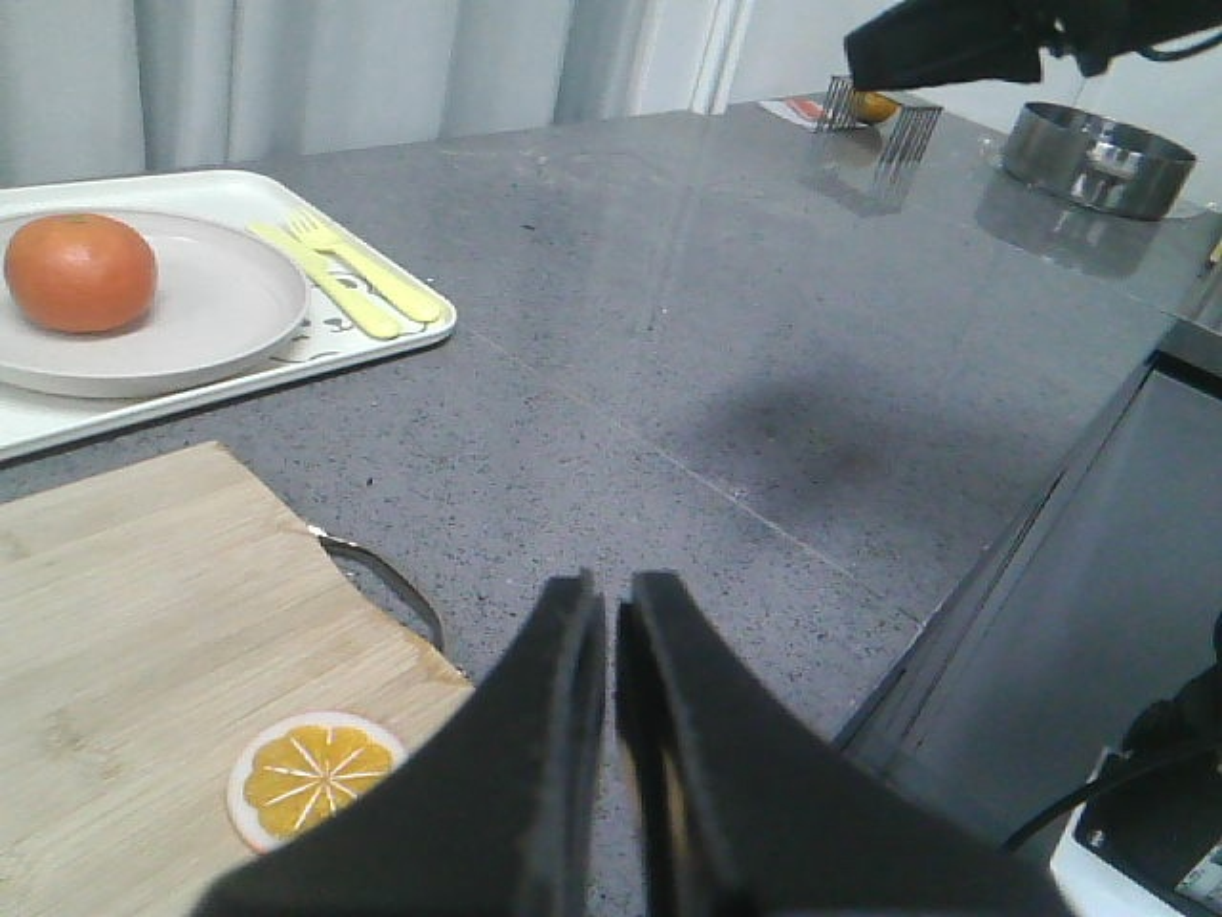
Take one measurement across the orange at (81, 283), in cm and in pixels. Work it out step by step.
Actual size ≈ 6.3 cm
Edge pixels: (81, 214), (81, 335)
Size in pixels = 335 - 214 = 121 px
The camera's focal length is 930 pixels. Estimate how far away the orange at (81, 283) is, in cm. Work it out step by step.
Depth = focal length · actual size / size in pixels = 930 · 6.3 / 121 = 48.4 cm
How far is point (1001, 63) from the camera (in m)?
0.366
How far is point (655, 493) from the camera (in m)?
0.515
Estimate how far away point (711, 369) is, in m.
0.651
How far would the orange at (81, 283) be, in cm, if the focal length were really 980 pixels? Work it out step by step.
Depth = focal length · actual size / size in pixels = 980 · 6.3 / 121 = 51.0 cm
